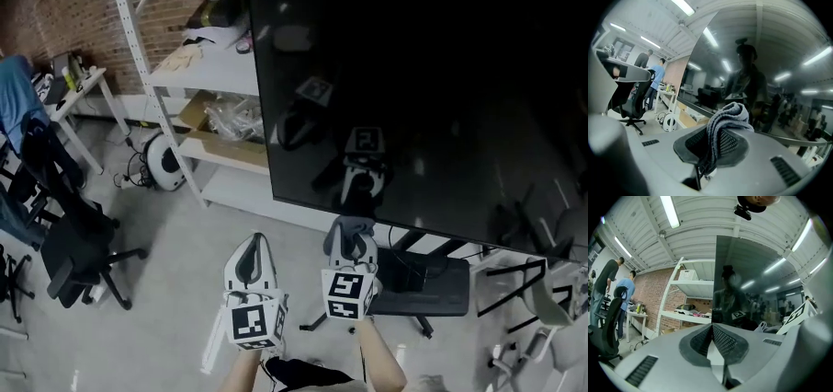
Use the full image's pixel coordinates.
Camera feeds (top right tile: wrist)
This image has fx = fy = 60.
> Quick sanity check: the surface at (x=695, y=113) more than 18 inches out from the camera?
Yep.
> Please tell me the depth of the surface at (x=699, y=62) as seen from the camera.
0.164 metres.
